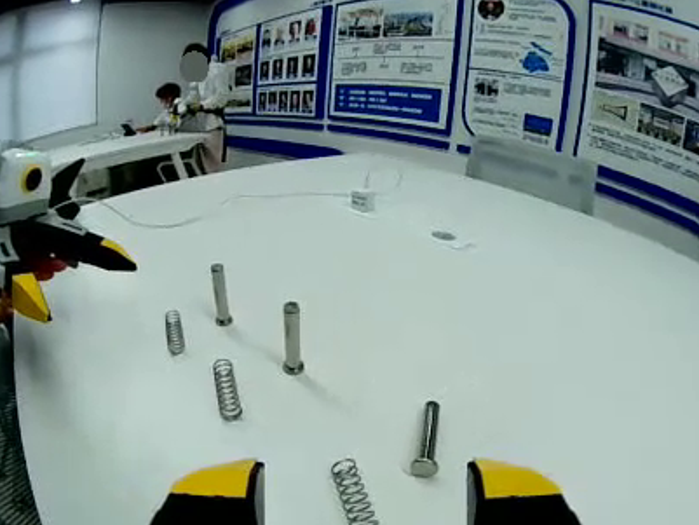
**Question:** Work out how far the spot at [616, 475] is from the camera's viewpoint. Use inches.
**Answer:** I'd estimate 6.9 in.

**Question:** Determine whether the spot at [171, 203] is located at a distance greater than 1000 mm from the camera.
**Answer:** No.

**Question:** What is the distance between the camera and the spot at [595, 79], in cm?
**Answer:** Approximately 155.4 cm.

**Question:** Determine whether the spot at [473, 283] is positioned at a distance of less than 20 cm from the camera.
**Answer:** No.

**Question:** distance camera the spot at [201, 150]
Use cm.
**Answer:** Looks like 246.8 cm.

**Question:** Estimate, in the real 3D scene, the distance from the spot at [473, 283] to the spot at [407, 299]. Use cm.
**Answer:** ~10.4 cm

